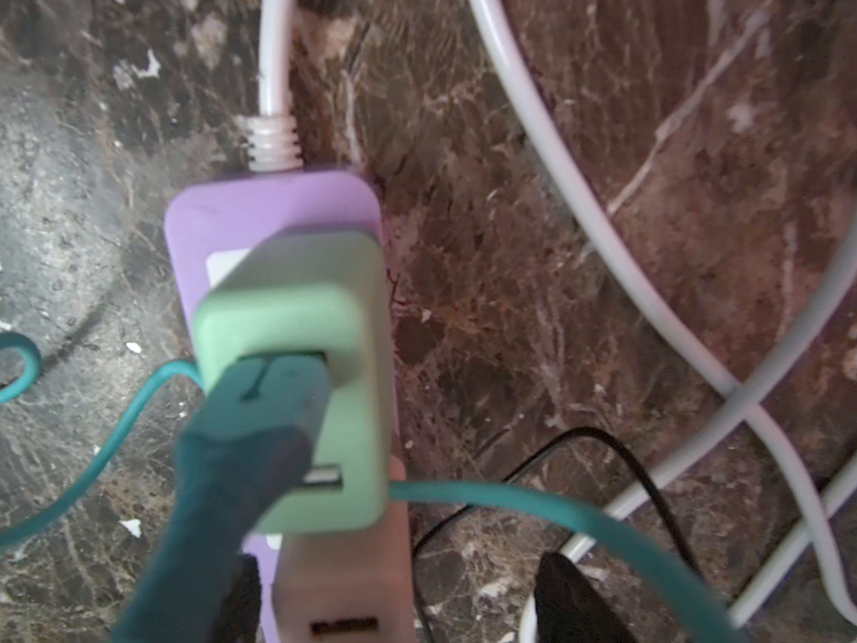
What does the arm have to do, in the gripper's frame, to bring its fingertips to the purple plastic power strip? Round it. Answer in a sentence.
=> Travel 4 centimetres left, 6 centimetres up and 4 centimetres forward.
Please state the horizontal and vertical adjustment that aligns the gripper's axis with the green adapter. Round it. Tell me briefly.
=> Approximately 1 centimetre left and 6 centimetres up.
